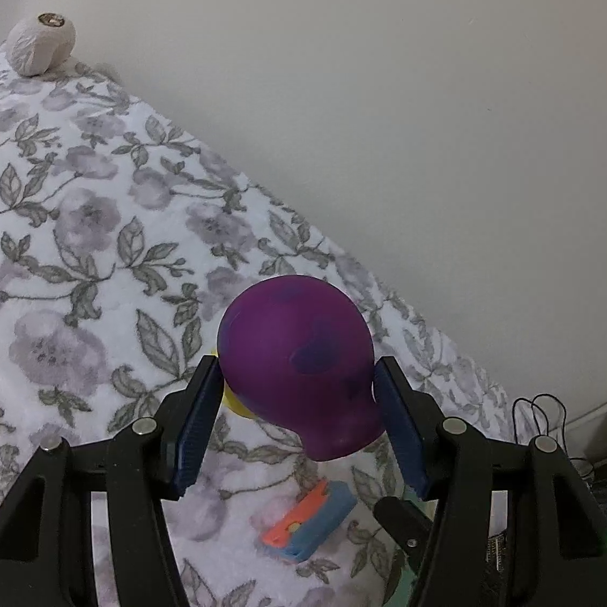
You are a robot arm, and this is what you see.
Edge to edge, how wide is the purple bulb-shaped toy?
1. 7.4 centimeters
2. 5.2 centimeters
2. 5.2 centimeters

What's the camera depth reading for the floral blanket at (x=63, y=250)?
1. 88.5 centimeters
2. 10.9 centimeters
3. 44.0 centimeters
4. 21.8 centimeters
4. 21.8 centimeters

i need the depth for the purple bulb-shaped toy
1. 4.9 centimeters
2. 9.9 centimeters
2. 9.9 centimeters

